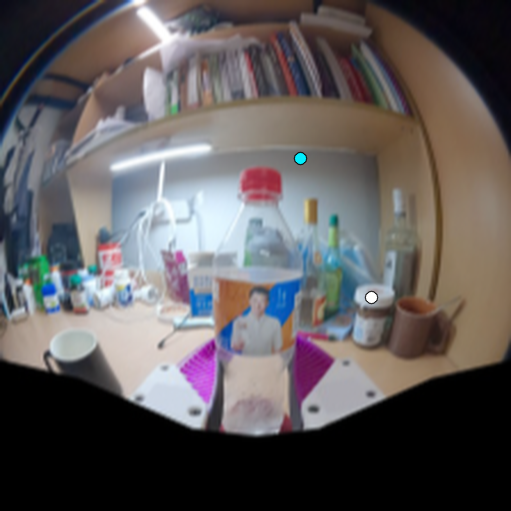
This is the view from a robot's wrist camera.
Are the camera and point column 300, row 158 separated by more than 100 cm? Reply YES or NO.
NO.
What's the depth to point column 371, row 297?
31.1 cm.
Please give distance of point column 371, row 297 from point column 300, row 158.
53.8 cm.
